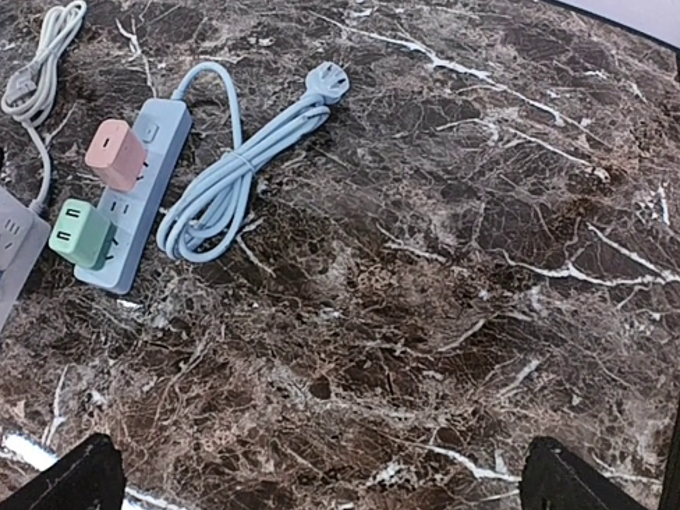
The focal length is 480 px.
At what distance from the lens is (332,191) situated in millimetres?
385

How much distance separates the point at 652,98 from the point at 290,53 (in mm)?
386

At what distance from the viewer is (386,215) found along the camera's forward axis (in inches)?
14.84

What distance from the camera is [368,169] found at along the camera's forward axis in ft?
1.283

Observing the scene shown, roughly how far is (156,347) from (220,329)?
0.175ft

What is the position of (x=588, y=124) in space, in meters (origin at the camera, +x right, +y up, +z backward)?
(0.240, 0.122, -0.404)

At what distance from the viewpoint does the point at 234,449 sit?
31.9 cm

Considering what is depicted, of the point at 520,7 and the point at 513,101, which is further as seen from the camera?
the point at 520,7

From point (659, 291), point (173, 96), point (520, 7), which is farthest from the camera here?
point (520, 7)

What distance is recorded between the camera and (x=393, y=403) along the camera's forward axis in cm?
32.9

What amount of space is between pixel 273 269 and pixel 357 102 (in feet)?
0.556

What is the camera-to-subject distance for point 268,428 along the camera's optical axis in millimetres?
324

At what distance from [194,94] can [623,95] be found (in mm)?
434

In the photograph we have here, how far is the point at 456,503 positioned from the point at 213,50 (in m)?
0.458

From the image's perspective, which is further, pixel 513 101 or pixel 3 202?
pixel 513 101

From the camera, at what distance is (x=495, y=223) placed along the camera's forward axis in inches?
14.69

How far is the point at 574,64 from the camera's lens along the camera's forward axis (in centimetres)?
42.9

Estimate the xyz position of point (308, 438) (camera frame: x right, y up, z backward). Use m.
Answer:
(-0.021, -0.130, -0.322)

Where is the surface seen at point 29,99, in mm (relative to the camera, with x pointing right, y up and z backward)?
(-311, 153, -391)

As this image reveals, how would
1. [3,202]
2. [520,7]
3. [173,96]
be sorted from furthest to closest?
[520,7], [173,96], [3,202]

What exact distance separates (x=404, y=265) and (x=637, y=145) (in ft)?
0.883

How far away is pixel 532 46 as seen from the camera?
0.437m

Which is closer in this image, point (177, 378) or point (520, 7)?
point (177, 378)
